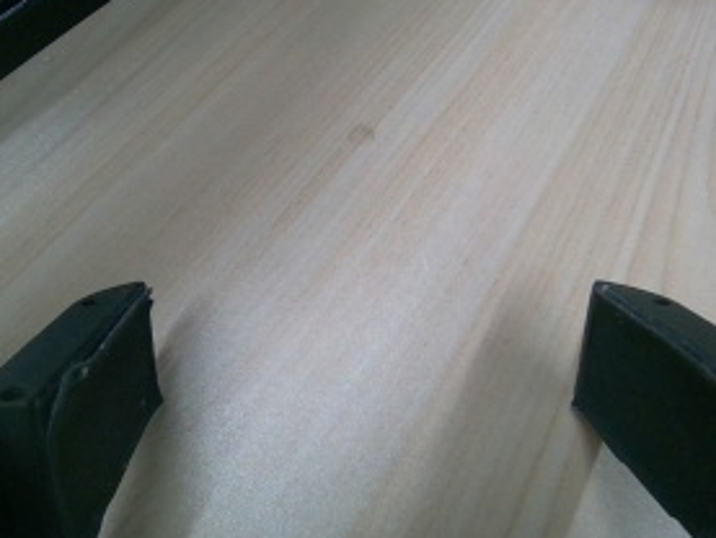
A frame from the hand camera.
distant one of point column 631, row 404, point column 644, row 76: point column 644, row 76
spatial distance point column 582, row 265 to point column 580, row 179 (inches): 1
estimated depth of point column 580, row 179 (inches): 5
estimated 3D distance, point column 536, row 456 to point column 631, row 404 (inches): 1
